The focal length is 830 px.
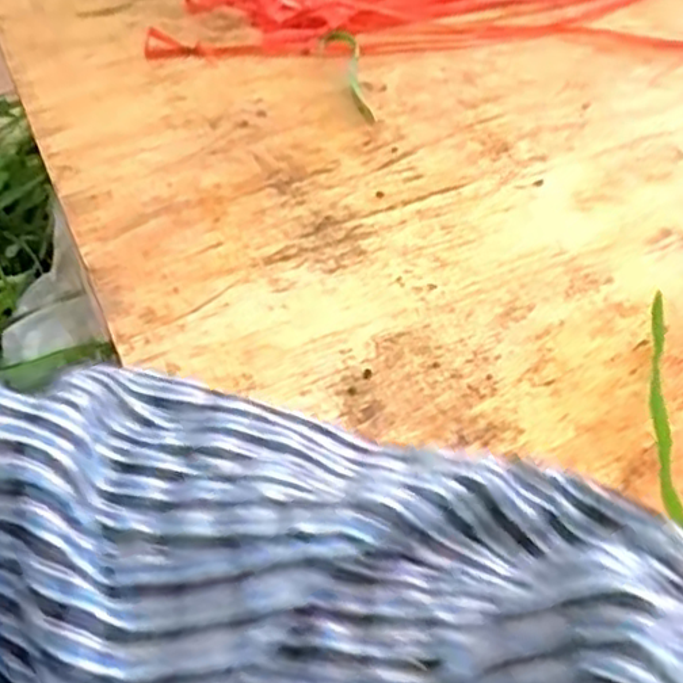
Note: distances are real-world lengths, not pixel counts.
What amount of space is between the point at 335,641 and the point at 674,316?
0.874 ft

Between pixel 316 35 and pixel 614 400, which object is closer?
pixel 614 400

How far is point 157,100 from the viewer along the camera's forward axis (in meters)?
0.445

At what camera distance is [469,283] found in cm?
37.5

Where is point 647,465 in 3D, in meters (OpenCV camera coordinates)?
(0.119, 0.048, 0.316)

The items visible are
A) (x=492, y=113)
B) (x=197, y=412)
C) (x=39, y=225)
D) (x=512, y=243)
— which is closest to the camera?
(x=197, y=412)

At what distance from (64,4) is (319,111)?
0.166 metres

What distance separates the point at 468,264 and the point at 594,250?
0.061 metres

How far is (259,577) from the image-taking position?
0.144m

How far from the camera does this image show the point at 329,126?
44.1 centimetres

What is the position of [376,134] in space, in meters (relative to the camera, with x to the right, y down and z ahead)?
(0.018, -0.106, 0.436)

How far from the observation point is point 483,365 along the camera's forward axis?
34.8cm

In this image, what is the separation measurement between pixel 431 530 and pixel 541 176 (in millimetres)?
294

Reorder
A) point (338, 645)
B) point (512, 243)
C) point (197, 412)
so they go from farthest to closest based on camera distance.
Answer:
point (512, 243)
point (197, 412)
point (338, 645)

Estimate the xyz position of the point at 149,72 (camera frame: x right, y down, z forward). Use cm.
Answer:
(-10.3, -14.4, 46.3)

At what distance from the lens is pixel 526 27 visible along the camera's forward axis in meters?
0.491

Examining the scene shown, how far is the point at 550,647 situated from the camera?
0.138m

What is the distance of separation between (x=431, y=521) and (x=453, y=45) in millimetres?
383

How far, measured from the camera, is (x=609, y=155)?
42.7 centimetres

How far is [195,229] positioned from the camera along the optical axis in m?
0.395

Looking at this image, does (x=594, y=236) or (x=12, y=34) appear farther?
(x=12, y=34)

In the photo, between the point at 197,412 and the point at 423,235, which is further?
the point at 423,235

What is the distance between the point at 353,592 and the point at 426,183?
0.291 m
